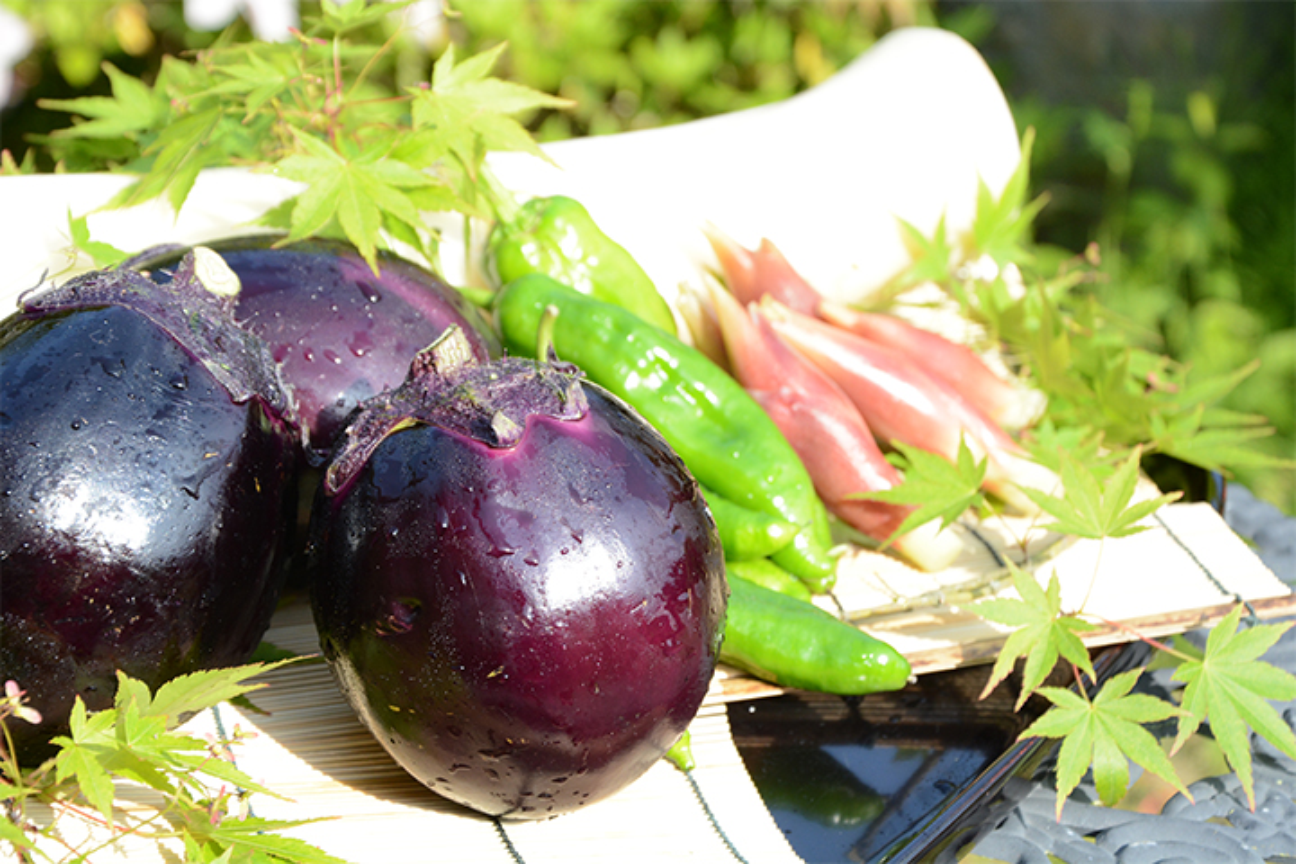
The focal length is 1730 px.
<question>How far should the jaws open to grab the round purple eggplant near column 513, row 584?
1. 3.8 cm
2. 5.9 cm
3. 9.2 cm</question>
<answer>3</answer>
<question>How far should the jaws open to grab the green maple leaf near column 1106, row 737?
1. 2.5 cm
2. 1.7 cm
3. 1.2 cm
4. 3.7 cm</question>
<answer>4</answer>
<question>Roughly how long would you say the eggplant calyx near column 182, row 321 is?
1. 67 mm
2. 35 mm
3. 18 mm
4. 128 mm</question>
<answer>1</answer>
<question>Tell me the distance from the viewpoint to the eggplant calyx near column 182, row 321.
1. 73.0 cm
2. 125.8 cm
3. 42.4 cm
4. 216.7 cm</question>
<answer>3</answer>
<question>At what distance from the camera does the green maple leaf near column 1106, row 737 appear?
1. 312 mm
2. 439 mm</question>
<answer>2</answer>
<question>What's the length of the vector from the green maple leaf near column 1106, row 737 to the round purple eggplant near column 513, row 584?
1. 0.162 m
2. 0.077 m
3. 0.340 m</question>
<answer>1</answer>
